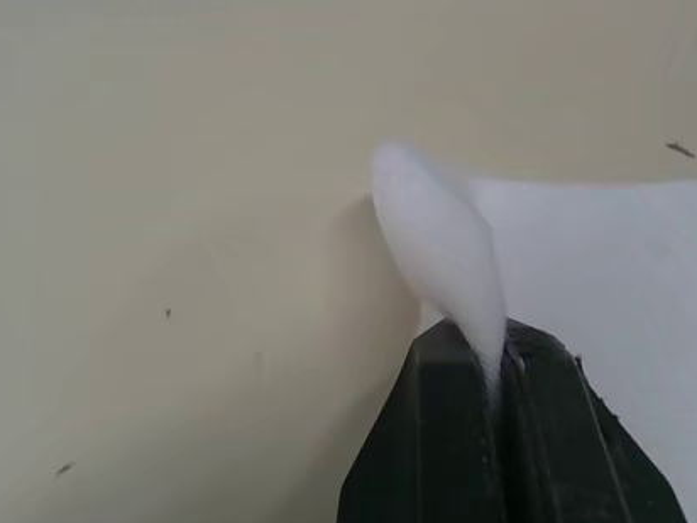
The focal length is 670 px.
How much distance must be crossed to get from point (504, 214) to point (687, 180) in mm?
49

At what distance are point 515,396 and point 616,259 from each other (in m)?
0.06

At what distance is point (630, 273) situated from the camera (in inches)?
4.66

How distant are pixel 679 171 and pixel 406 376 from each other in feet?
0.33

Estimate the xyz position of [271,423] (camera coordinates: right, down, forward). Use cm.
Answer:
(-1.2, 2.6, 10.7)

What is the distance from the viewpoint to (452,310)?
86 mm

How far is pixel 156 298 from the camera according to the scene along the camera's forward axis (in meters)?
0.12

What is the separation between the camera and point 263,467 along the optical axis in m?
0.10

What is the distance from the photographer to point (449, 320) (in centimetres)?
8.5

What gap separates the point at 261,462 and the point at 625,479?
58 mm

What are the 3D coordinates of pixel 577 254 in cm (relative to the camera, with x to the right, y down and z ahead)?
(4.2, -0.1, 12.0)

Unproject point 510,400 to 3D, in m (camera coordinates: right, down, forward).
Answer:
(0.018, 0.015, 0.072)

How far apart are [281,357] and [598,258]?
0.06 m

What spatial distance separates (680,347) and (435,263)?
4.9 centimetres

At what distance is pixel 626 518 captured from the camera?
0.06 metres

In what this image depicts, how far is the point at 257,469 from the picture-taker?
0.10 metres

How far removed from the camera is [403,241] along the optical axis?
0.338 ft

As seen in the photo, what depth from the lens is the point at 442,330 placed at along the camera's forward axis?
3.19 inches
